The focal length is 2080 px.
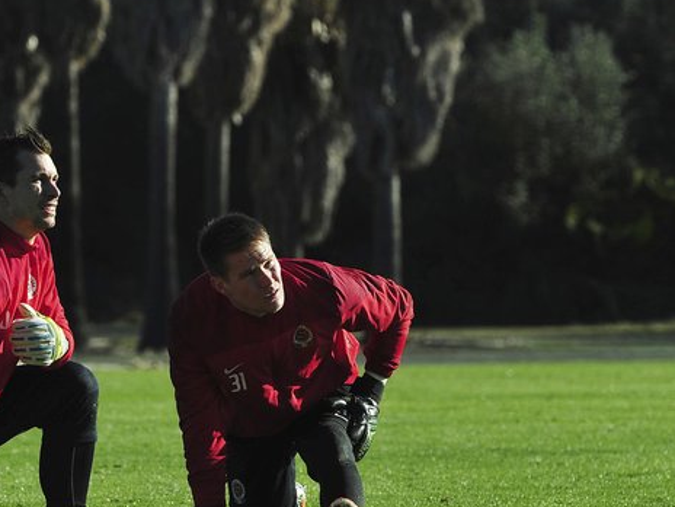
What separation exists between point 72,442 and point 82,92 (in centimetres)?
4123

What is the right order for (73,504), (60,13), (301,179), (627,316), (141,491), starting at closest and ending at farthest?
1. (73,504)
2. (141,491)
3. (60,13)
4. (301,179)
5. (627,316)

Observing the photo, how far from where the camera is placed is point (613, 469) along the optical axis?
450 inches

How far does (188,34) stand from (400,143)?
5.20m

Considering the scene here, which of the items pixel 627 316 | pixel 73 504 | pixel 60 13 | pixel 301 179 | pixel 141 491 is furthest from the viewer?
pixel 627 316

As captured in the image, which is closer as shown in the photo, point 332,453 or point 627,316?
point 332,453

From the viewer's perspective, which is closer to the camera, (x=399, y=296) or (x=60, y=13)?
(x=399, y=296)

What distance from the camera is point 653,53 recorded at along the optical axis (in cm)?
5336

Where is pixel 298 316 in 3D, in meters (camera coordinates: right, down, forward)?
(-0.14, 0.24, 7.78)

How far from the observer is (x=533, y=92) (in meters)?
47.3

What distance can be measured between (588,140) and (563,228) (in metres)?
2.24

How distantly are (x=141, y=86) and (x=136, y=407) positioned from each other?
14.5 meters

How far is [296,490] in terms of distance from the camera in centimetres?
801

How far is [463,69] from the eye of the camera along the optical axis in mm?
49450

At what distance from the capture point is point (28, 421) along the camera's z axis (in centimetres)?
752

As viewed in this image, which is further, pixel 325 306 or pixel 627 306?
pixel 627 306

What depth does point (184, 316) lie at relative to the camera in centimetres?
773

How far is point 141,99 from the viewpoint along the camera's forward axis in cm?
4775

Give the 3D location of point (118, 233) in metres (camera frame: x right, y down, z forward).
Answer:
(-5.12, -0.46, 48.38)

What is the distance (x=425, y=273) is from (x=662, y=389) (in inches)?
1043

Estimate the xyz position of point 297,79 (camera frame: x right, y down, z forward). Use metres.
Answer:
(-0.68, -2.98, 35.51)

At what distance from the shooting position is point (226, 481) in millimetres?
7812

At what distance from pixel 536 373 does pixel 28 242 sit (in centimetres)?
1640
